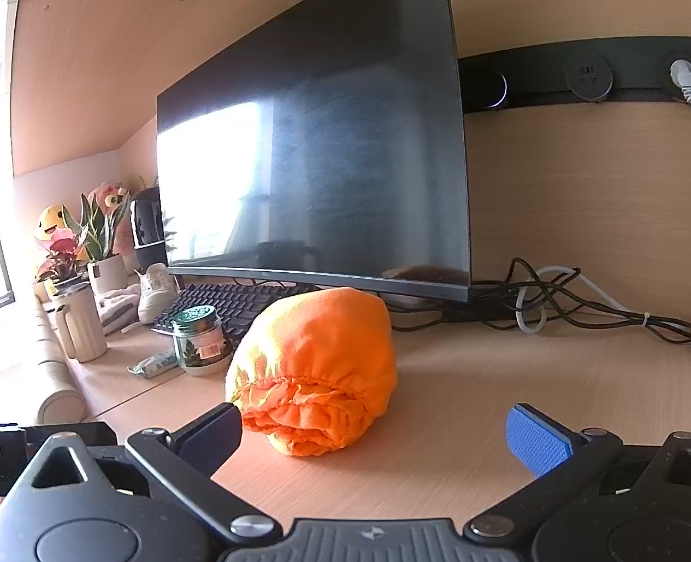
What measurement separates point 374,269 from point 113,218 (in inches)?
43.53

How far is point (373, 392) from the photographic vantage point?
1.146 ft

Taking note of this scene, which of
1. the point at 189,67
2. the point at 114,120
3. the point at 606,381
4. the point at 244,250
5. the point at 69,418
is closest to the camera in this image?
the point at 606,381

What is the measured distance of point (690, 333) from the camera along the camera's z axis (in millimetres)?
376

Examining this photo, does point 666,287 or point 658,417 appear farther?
point 666,287

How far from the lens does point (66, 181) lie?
1.45m

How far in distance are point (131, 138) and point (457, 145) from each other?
4.845 ft

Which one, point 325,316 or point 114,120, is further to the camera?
point 114,120

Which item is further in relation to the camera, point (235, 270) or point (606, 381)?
point (235, 270)

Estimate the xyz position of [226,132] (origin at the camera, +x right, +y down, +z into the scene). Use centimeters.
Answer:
(-19.9, -24.9, 63.8)

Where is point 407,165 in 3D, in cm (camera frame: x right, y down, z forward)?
(6.5, -12.4, 43.0)

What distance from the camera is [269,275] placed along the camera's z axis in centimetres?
62.4

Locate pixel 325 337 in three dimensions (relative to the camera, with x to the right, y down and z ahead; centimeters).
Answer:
(-1.8, 4.9, 36.4)

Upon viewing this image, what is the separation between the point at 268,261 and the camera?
2.033 ft

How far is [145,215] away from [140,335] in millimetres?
455

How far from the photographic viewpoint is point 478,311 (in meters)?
0.56

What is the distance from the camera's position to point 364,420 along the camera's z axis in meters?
0.34

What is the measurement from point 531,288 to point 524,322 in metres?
0.05

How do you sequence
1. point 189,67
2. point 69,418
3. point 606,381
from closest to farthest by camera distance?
point 606,381, point 69,418, point 189,67

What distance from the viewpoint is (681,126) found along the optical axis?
35.2cm

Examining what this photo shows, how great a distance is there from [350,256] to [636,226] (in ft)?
1.23

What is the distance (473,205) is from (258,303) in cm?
36.4

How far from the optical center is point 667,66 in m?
0.33
